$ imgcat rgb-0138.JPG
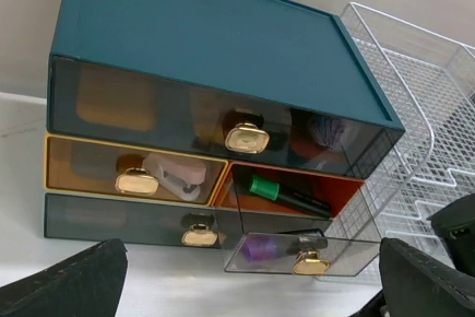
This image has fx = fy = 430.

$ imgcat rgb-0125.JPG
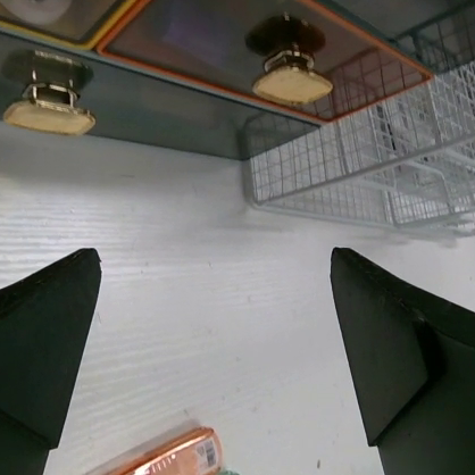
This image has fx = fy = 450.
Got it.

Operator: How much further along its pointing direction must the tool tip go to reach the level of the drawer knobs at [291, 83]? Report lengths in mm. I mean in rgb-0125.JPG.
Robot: 91 mm
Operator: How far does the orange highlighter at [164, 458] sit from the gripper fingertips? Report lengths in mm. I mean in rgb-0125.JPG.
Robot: 148 mm
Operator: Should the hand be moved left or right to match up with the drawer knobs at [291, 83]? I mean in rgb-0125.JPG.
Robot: right
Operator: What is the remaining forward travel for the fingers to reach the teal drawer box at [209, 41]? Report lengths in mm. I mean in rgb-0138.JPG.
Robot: 284 mm
